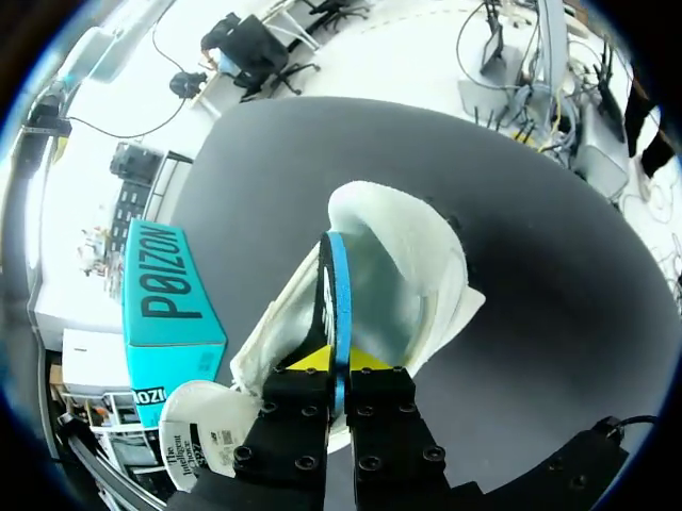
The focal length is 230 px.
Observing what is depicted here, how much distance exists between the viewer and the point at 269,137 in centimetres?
32.3

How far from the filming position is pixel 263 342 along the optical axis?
0.12 m

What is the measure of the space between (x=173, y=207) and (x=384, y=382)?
3.29 m

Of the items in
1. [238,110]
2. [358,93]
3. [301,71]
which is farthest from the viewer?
[301,71]

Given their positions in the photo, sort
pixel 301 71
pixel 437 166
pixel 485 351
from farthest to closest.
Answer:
pixel 301 71, pixel 437 166, pixel 485 351

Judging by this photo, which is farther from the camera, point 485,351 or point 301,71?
point 301,71

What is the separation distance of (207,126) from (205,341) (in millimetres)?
2934

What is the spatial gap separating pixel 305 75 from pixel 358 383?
250.5 cm

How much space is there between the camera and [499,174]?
0.461 ft

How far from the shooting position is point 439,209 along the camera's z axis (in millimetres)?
166

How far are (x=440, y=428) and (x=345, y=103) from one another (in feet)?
1.21

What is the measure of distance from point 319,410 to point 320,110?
1.104ft

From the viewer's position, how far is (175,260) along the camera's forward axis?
368 millimetres

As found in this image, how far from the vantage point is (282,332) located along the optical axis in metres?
0.13

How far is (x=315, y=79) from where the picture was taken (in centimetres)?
153.2

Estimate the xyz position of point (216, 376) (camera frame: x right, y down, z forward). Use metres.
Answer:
(-0.218, 0.199, 0.310)

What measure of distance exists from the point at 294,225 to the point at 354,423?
0.714 feet

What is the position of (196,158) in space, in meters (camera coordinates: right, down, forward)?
(-0.482, -0.345, 0.572)

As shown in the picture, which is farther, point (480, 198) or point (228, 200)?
point (228, 200)

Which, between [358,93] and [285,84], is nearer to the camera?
[358,93]

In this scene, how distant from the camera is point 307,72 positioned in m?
1.64

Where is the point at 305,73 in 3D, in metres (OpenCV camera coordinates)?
(-0.374, -1.900, 1.655)

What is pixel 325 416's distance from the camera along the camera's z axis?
68 mm
